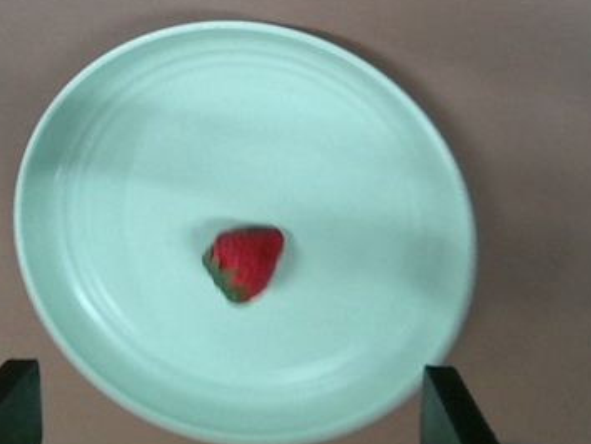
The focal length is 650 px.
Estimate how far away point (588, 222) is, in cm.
28.1
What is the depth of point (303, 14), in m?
0.270
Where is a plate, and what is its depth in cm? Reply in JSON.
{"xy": [116, 182], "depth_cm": 30.0}
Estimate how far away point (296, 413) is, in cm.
30.9
